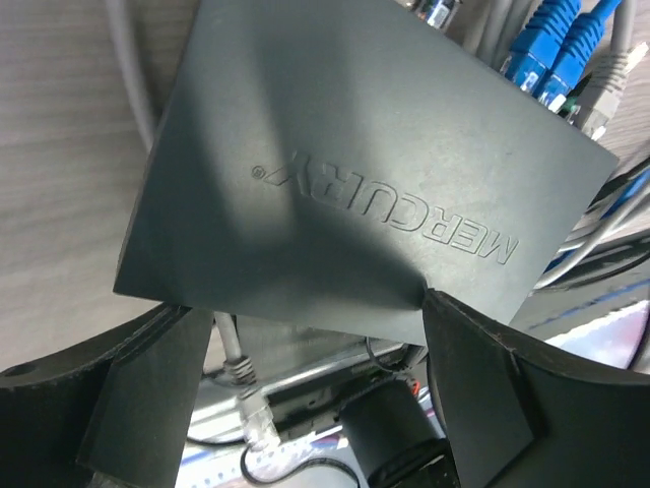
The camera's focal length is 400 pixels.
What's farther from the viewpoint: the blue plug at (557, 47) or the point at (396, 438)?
point at (396, 438)

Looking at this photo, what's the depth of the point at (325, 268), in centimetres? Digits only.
12.9

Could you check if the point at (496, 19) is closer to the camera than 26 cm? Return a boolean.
true

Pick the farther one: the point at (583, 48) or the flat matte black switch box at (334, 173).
point at (583, 48)

